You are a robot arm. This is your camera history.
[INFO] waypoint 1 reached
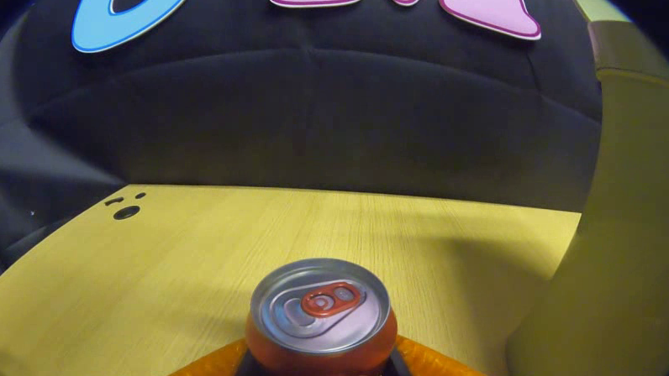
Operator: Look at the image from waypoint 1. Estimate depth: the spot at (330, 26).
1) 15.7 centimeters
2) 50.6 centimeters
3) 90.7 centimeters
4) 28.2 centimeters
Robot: 4
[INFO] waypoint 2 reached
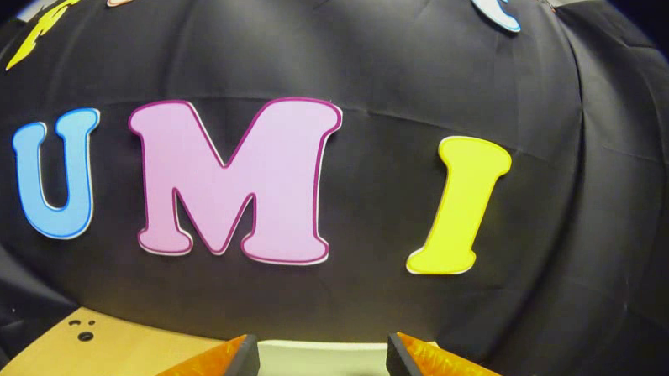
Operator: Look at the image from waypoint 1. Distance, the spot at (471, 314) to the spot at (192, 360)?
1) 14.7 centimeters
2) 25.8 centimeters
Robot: 2
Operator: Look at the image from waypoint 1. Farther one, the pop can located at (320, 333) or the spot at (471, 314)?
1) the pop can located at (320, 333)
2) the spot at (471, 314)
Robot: 2
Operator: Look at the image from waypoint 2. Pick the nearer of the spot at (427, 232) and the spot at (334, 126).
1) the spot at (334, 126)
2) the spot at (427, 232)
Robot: 1
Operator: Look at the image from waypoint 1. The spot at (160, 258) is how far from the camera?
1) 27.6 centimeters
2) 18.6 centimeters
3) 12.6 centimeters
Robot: 1
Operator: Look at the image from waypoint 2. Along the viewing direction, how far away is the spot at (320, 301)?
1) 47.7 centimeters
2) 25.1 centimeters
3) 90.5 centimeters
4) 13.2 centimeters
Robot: 1
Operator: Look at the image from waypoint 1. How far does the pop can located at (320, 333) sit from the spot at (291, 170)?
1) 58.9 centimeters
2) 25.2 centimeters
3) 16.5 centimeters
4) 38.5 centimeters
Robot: 4
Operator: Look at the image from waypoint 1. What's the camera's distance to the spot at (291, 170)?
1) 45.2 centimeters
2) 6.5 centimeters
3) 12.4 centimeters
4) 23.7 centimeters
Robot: 1
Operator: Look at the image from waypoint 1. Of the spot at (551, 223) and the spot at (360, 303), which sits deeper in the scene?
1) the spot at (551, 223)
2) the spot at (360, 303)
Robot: 1
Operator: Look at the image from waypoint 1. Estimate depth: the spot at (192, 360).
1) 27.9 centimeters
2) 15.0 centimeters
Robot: 2
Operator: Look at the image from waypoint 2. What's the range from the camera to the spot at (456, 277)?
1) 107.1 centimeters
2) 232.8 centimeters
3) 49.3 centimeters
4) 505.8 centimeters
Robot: 3
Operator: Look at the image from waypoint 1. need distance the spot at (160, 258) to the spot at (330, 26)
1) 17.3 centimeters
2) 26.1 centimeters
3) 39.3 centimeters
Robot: 3
